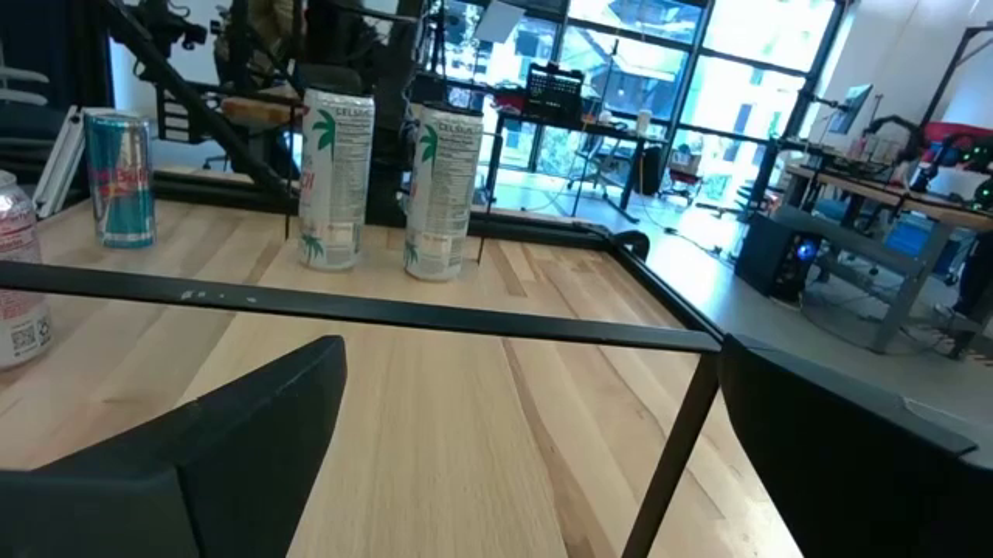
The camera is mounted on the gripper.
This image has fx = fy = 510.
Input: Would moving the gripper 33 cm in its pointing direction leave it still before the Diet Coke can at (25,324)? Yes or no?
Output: No.
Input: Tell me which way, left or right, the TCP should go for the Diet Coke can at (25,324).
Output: Left.
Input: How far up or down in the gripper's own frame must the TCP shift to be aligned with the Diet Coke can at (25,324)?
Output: Down 8.9 cm.
